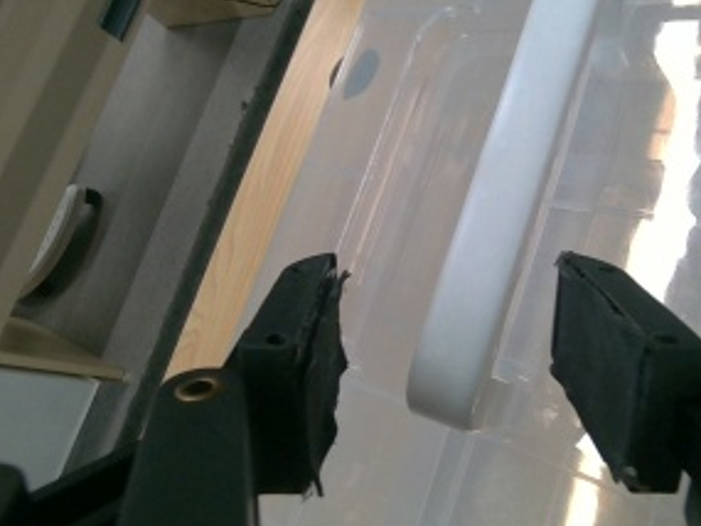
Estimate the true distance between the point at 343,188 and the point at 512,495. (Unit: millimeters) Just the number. 253
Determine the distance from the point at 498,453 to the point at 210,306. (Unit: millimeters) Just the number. 277
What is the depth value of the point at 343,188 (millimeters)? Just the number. 426
